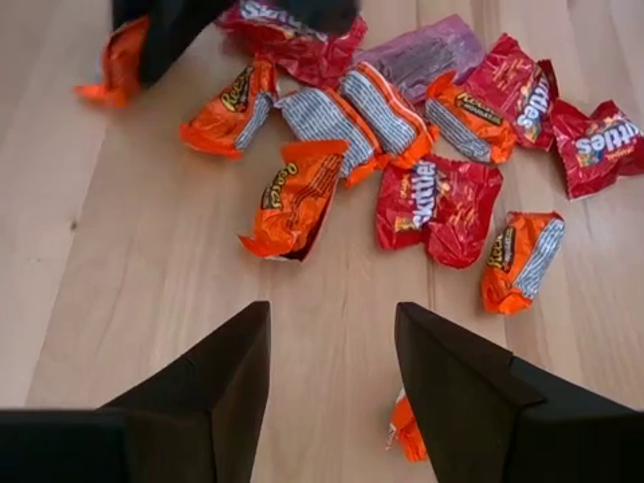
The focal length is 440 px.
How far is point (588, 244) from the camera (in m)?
0.277
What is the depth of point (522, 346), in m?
0.241
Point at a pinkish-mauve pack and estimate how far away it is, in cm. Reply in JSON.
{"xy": [439, 48], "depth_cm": 30.9}
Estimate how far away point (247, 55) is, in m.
0.276
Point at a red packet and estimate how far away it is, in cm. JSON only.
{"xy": [600, 140], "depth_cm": 28.9}
